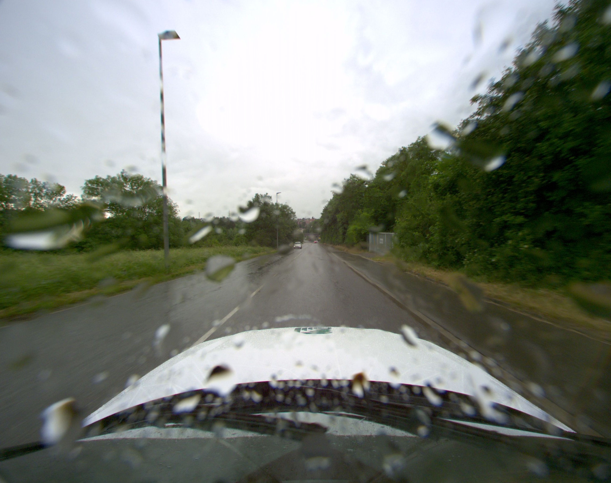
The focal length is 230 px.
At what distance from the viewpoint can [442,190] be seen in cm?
1027

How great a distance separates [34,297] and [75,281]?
1.18 metres

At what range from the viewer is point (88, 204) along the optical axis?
28791 mm

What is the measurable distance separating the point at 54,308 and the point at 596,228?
1229 cm

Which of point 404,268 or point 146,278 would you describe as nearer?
point 146,278

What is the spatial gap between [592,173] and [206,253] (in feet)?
59.5

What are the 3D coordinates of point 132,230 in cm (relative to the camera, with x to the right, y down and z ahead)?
(-2711, -142, 3500)

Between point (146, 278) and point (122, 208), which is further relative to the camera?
point (122, 208)

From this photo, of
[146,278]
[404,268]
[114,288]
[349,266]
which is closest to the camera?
[114,288]

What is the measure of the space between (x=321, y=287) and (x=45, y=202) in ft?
176

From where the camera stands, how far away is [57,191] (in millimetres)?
35537

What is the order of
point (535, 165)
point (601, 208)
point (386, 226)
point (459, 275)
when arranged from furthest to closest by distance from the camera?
point (386, 226) > point (459, 275) > point (535, 165) > point (601, 208)

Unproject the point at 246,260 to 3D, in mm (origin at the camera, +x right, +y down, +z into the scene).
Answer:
(-5102, 1631, 18413)

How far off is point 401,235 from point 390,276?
7310 mm

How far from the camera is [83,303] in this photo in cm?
567

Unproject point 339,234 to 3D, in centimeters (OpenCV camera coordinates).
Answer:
(610, -109, 4717)

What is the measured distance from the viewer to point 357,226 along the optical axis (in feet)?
89.7

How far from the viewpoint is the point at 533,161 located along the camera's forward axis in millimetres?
5980

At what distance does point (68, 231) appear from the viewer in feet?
93.8

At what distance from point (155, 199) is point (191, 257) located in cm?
3292

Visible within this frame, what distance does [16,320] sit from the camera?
4546 millimetres

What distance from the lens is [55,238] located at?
26206 mm

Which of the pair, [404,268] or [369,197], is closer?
[404,268]
